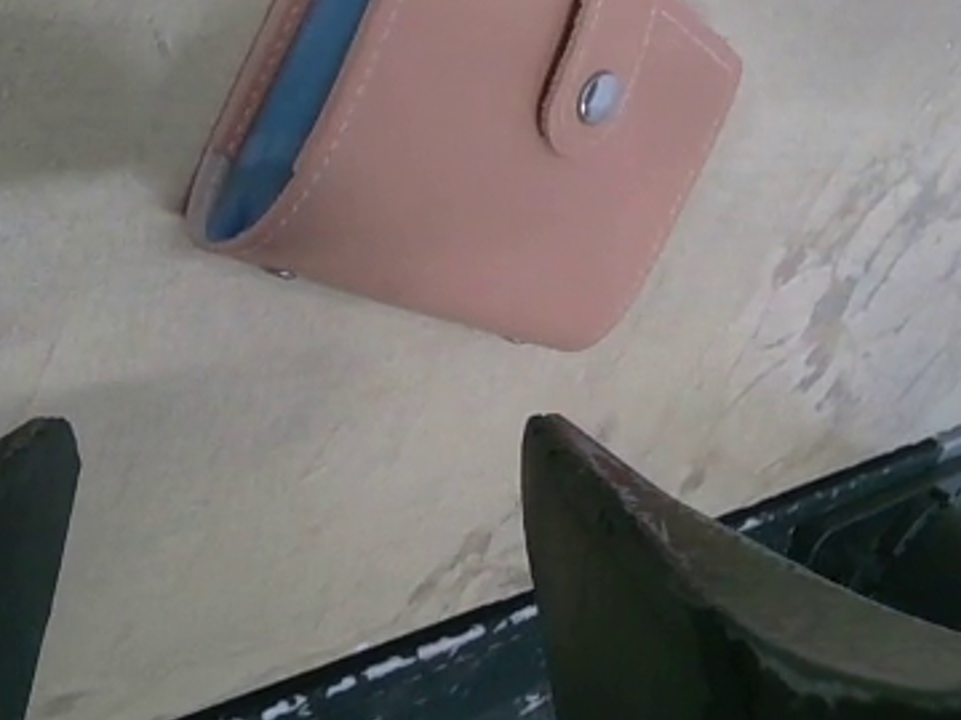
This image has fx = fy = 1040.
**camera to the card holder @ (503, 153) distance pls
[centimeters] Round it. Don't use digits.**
eighteen centimetres

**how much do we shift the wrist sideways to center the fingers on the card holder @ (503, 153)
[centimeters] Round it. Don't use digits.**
three centimetres right

